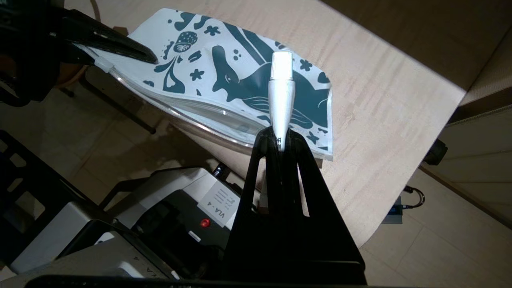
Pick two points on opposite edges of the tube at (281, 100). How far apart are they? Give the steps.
Real size ≈ 4.5 cm
Endpoints: (281, 51), (281, 151)
Apparent size = 151 - 51 = 100 px
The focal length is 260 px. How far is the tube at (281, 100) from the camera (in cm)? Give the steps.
Depth = focal length · real size / apparent size = 260 · 4.5 / 100 = 11.7 cm
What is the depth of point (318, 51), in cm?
28.6
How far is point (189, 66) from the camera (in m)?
0.222
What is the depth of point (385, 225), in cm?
99.4
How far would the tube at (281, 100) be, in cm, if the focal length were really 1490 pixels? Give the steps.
Depth = focal length · real size / apparent size = 1490 · 4.5 / 100 = 67.0 cm
